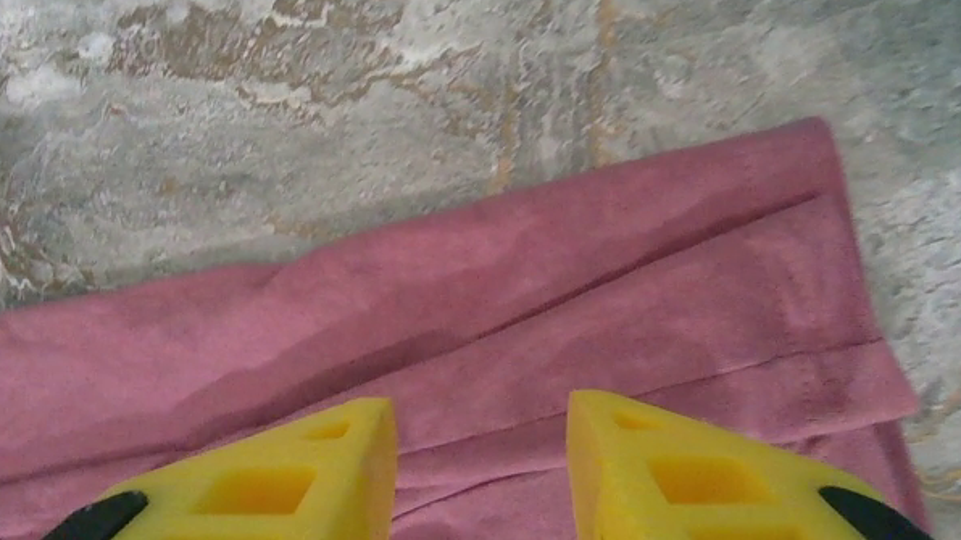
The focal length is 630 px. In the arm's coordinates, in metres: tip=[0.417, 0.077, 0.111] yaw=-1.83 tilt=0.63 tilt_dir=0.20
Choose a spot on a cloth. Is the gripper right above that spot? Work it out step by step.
Cloth: at (682, 281)
Spot straight below the gripper: (574, 348)
Gap right in the picture ≈ 0.028 m
Gap up in the picture ≈ 0.018 m
Picture right, in the arm's axes = (cos(yaw), sin(yaw)) = (cos(-1.83), sin(-1.83)) = (-0.256, -0.967)
Picture up, in the arm's axes = (-sin(yaw), cos(yaw)) = (0.967, -0.256)
Move = gap right × picture right + gap up × picture up = 0.028 × (-0.256, -0.967) + 0.018 × (0.967, -0.256) = (0.010, -0.032) m
Goal = tip + move = (0.417, 0.077) + (0.010, -0.032) = (0.427, 0.045) m
Distance to move = √(0.010² + (-0.032)²) = 0.034 m
Lined up (within 0.02 m)? 0.034 ≥ 0.02, so no
